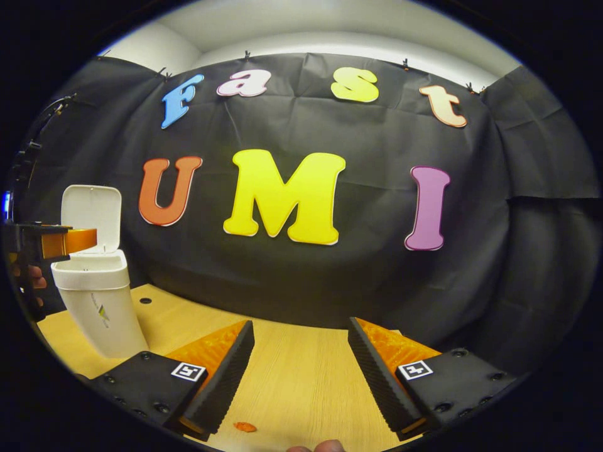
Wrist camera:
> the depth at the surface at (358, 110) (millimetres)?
563 millimetres
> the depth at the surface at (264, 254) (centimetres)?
55.6 centimetres
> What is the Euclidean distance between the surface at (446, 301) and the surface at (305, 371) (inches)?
20.7 inches
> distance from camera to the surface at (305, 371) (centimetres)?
36.9 centimetres
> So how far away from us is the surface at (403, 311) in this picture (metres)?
0.543 metres
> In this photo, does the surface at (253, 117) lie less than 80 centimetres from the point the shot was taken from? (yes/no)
Yes
